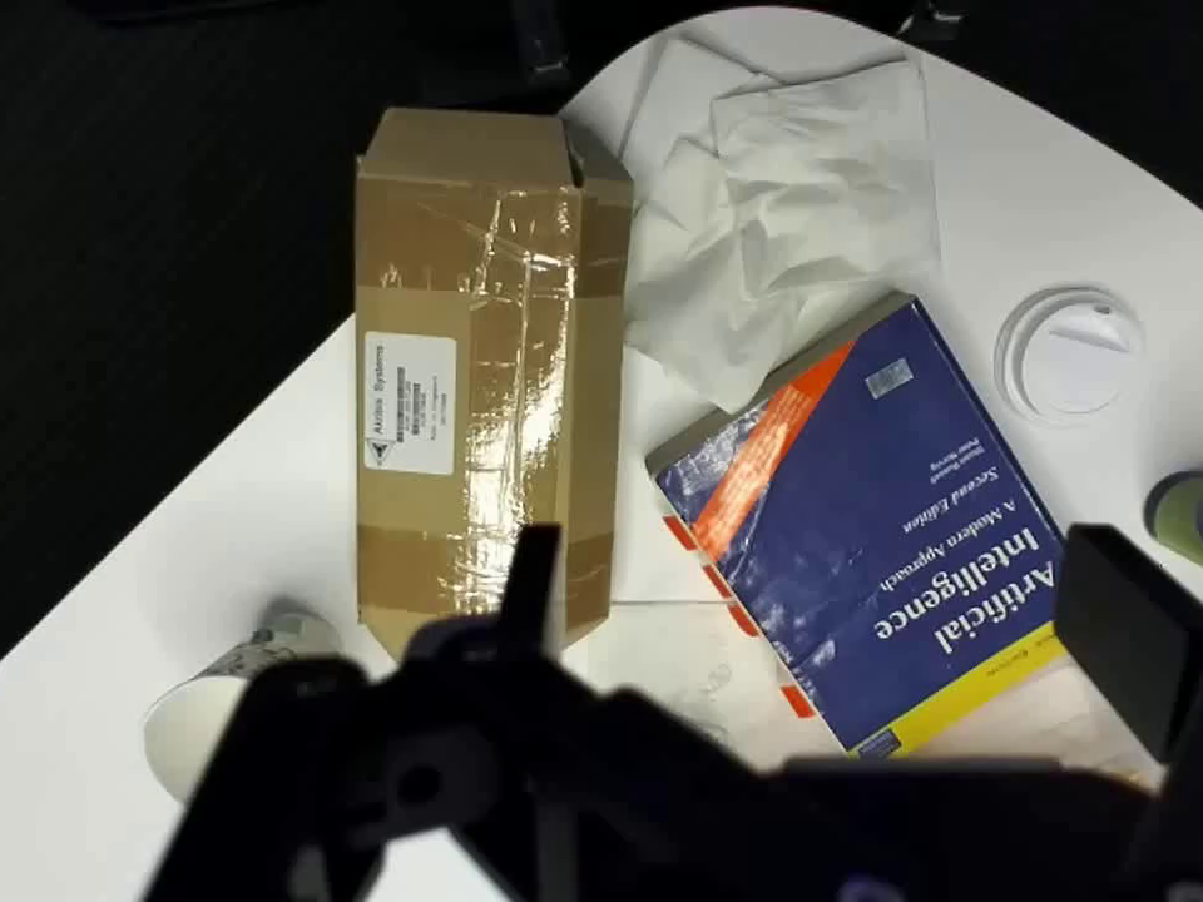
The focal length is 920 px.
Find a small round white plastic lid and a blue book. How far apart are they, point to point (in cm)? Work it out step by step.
Small round white plastic lid: pixel (1070, 346), depth ≈ 55.4 cm
Blue book: pixel (859, 511), depth ≈ 53.9 cm
Gap across the image ≈ 16.4 cm
Depth gap = 55.4 - 53.9 = 1.5 cm
Distance = sqrt(gap across the image^2 + depth gap^2) = sqrt(16.4^2 + 1.5^2) = 16.5 cm
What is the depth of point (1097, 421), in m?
0.581
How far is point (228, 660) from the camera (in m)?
0.498
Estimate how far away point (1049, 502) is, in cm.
59.1
